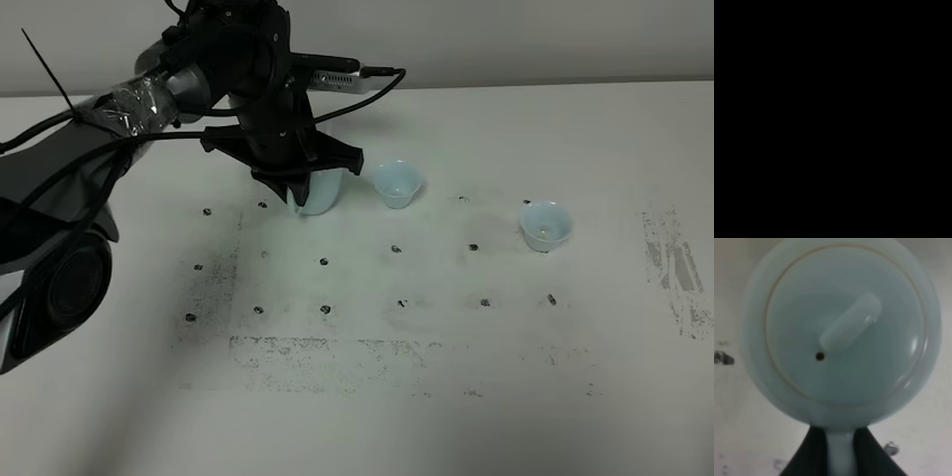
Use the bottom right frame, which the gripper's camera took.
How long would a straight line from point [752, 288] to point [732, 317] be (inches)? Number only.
0.8
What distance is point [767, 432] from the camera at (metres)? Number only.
0.176
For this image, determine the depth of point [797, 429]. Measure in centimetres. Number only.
17.7
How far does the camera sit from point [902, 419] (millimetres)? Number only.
181
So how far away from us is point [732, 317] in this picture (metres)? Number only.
0.158
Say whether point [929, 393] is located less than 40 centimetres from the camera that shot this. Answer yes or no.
Yes
